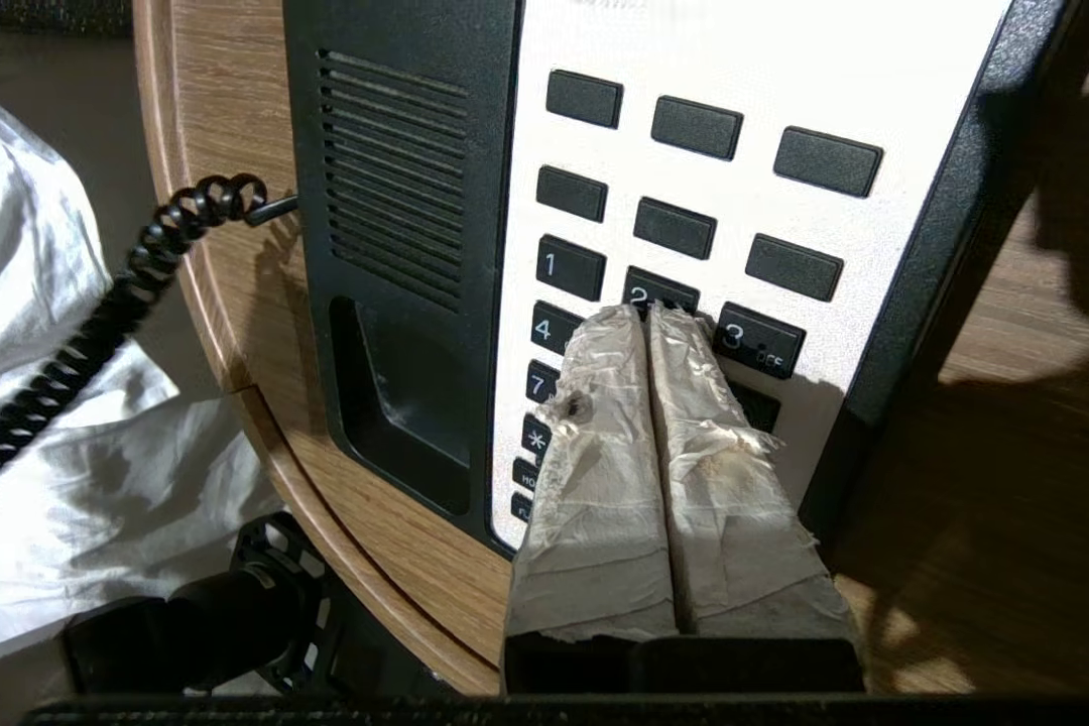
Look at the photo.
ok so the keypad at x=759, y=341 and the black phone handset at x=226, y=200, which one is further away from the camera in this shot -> The black phone handset is further away.
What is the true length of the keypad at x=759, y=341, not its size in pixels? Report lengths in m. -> Roughly 0.015 m at its longest.
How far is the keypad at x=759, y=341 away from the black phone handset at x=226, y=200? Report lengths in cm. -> approx 18.5 cm
